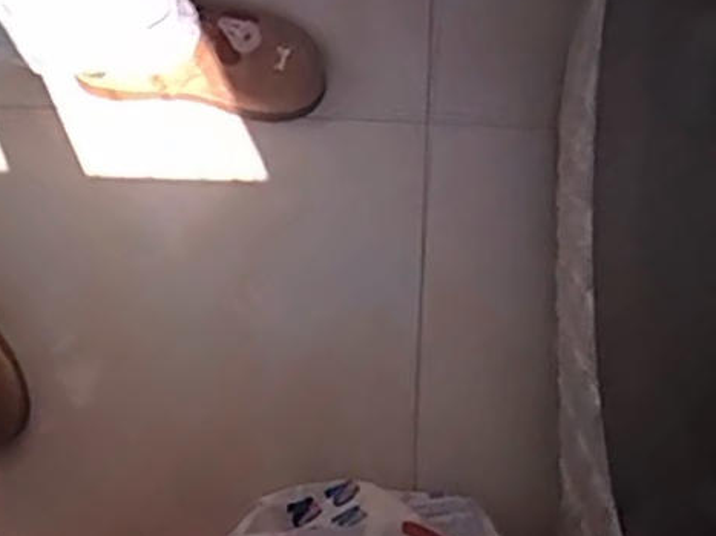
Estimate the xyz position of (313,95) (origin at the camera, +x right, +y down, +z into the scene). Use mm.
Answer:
(-41, -162, 898)

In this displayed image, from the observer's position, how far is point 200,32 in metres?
0.871

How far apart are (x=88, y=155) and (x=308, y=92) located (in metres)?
0.225

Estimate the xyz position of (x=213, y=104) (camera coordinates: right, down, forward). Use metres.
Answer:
(-0.137, -0.156, 0.918)

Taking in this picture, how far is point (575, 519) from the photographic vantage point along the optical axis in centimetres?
70.0

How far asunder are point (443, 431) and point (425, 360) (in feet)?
0.225

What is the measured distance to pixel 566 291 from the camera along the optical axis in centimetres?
74.3

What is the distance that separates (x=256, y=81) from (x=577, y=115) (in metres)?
0.298

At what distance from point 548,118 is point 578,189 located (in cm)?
13.1

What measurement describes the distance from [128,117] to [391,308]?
1.044 feet

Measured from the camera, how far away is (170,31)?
86.1 centimetres

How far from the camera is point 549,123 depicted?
2.831 feet

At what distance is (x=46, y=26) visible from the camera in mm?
840

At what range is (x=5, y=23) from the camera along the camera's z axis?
840 mm

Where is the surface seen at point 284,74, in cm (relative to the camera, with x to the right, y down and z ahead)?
(-6.7, -18.0, 88.7)

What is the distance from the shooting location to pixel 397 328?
2.939ft

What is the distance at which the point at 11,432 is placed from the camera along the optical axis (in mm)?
805
